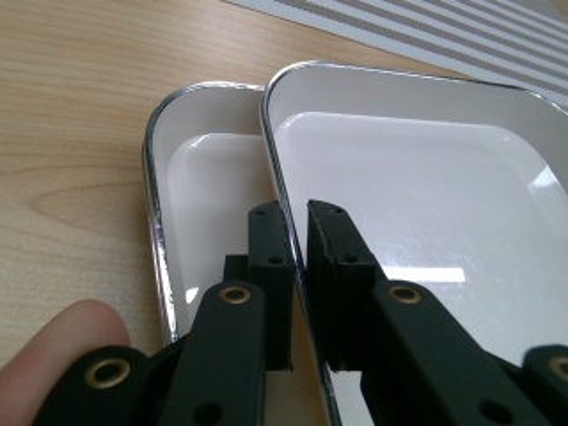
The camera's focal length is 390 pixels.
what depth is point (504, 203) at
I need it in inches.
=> 6.8
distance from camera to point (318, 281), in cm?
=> 8.2
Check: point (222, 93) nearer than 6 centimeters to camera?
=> No
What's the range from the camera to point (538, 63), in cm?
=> 33.9
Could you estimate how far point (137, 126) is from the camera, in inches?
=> 5.4
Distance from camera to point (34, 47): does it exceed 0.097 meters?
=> Yes
